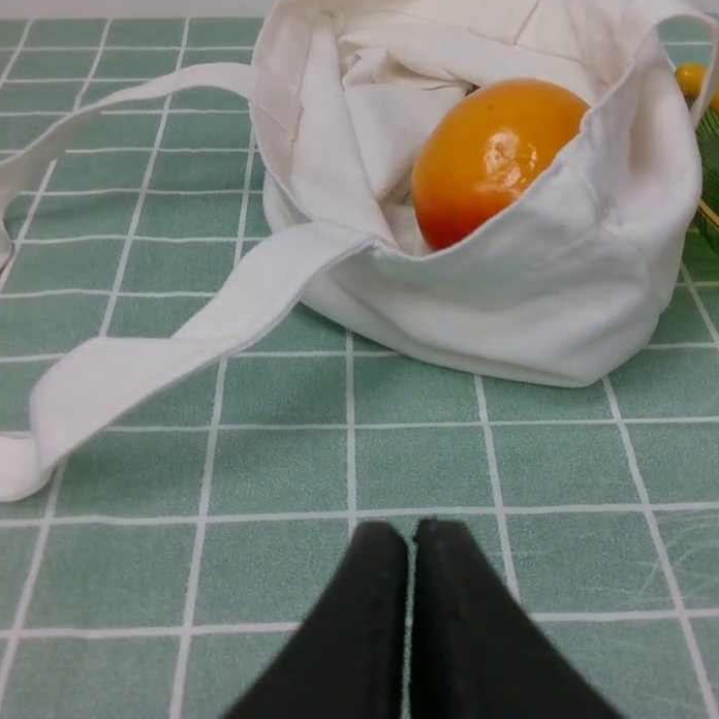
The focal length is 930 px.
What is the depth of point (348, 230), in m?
0.29
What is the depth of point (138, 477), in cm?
30.7
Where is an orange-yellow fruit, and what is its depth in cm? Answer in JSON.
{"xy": [499, 136], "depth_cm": 33.4}
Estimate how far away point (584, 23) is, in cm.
41.0
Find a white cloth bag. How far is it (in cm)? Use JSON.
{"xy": [532, 304], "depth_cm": 30.0}
